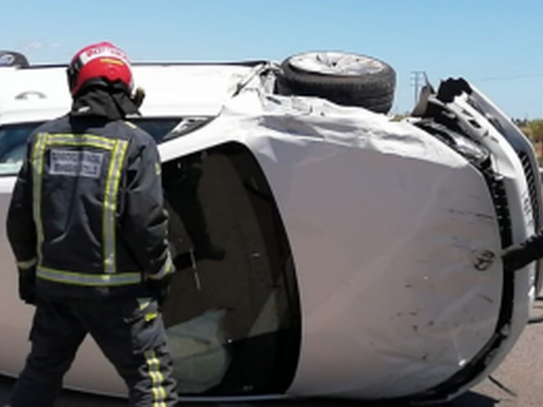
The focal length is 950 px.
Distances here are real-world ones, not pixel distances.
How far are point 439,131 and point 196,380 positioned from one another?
1.75 meters

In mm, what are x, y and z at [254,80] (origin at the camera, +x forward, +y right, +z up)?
(5218, -92, 678)

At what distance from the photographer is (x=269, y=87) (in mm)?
5284

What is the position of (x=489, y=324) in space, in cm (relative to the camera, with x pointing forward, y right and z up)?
(449, 103, -57)

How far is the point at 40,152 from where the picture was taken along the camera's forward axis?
12.4 feet

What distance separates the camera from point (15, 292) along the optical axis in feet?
15.3

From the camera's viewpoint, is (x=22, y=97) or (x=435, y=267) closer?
(x=435, y=267)

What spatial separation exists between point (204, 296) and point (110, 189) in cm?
124

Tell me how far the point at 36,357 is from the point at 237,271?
1.23 meters

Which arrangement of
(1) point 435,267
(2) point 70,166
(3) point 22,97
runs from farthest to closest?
(3) point 22,97 > (1) point 435,267 > (2) point 70,166

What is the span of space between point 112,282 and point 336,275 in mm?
1175

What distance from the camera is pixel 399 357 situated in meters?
4.61

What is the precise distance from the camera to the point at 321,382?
186 inches

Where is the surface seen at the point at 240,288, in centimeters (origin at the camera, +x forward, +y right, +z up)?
(476, -16, -42)

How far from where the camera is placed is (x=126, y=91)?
3879mm

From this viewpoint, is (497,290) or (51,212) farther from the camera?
(497,290)

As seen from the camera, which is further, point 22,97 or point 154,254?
point 22,97

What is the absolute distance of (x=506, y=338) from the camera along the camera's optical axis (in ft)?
14.9

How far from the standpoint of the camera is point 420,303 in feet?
14.6

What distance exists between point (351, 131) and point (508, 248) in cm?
90

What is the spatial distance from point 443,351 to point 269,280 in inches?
35.7

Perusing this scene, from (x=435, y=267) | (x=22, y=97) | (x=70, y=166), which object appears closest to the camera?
(x=70, y=166)

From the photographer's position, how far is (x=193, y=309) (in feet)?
15.7
